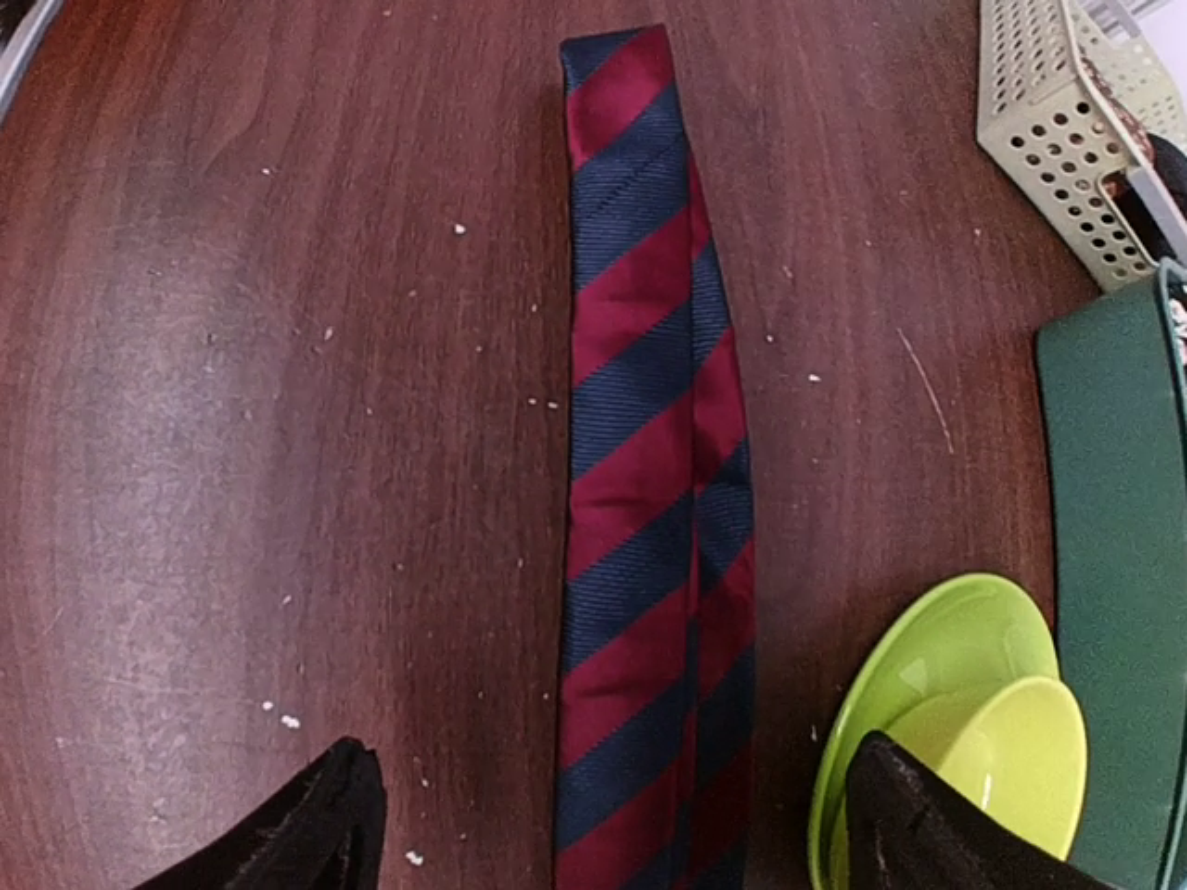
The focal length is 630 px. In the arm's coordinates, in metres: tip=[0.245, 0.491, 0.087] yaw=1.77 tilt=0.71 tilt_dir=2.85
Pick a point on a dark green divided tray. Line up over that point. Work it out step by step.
Dark green divided tray: pixel (1110, 371)
Going straight down, the gripper lands at: (513, 698)
Error right in the image ≈ 0.249 m
Error up in the image ≈ 0.105 m
Image right, in the arm's axes = (cos(yaw), sin(yaw)) = (cos(1.77), sin(1.77)) = (-0.198, 0.980)
Image up, in the arm's axes = (-sin(yaw), cos(yaw)) = (-0.980, -0.198)
Move = error right × image right + error up × image up = 0.249 × (-0.198, 0.980) + 0.105 × (-0.980, -0.198) = (-0.152, 0.223) m
New position = tip + move = (0.245, 0.491) + (-0.152, 0.223) = (0.093, 0.714) m
Length of the move = √((-0.152)² + 0.223²) = 0.270 m
Lined up before moving (within 0.02 m)? 0.270 ≥ 0.02, so no
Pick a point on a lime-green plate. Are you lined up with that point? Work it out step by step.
Lime-green plate: pixel (974, 631)
Going straight down, the gripper lands at: (513, 698)
Error right in the image ≈ 0.178 m
Error up in the image ≈ 0.002 m
Image right, in the arm's axes = (cos(yaw), sin(yaw)) = (cos(1.77), sin(1.77)) = (-0.198, 0.980)
Image up, in the arm's axes = (-sin(yaw), cos(yaw)) = (-0.980, -0.198)
Move = error right × image right + error up × image up = 0.178 × (-0.198, 0.980) + 0.002 × (-0.980, -0.198) = (-0.037, 0.174) m
New position = tip + move = (0.245, 0.491) + (-0.037, 0.174) = (0.208, 0.665) m
Length of the move = √((-0.037)² + 0.174²) = 0.178 m
Lined up (within 0.02 m)? 0.178 ≥ 0.02, so no
